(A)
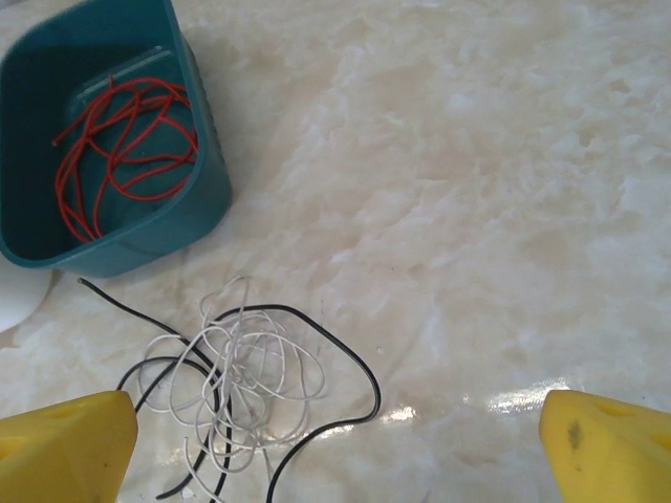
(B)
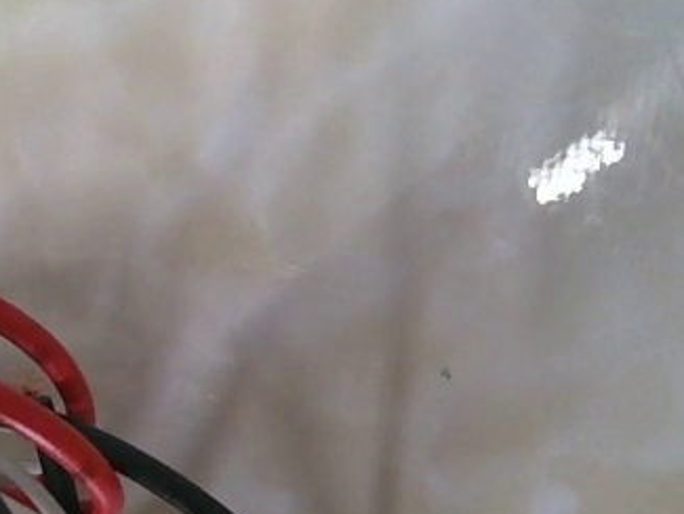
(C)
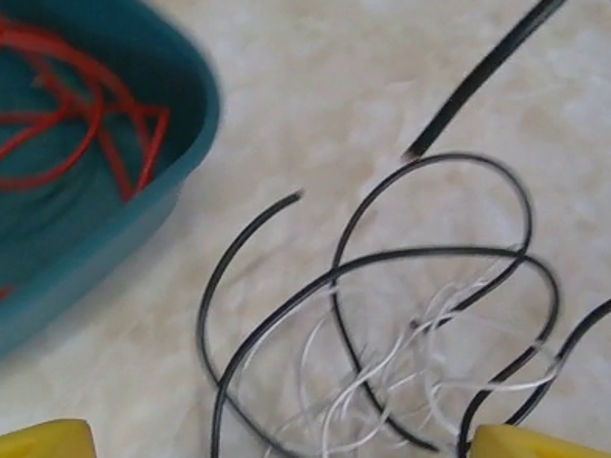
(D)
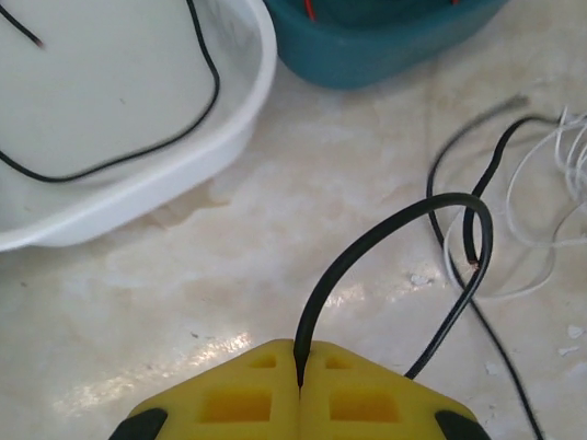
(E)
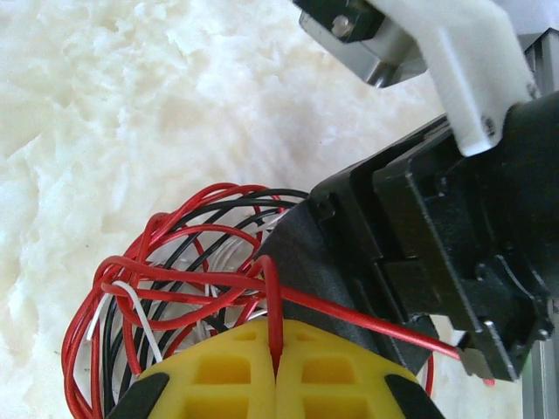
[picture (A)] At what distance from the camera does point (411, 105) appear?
About 32.1 centimeters from the camera.

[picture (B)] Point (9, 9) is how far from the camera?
11.2 centimeters from the camera.

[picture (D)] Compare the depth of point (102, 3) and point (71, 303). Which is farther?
Point (102, 3), it's more distant.

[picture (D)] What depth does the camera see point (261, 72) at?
It's 16.8 centimeters away.

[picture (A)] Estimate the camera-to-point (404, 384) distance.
About 25.2 centimeters from the camera.

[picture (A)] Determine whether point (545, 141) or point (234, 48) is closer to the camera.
Should be point (545, 141).

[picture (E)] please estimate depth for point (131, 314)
14.9 centimeters or so.

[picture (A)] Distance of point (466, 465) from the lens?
Depth: 23.0 centimeters.

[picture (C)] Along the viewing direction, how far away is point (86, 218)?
Approximately 25.9 centimeters.

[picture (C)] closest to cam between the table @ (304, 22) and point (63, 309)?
Should be point (63, 309).

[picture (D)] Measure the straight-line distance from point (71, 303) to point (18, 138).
I get 9.2 centimeters.

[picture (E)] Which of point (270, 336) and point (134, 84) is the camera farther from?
Point (134, 84), it's more distant.

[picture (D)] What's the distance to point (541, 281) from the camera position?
22.1 centimeters or so.

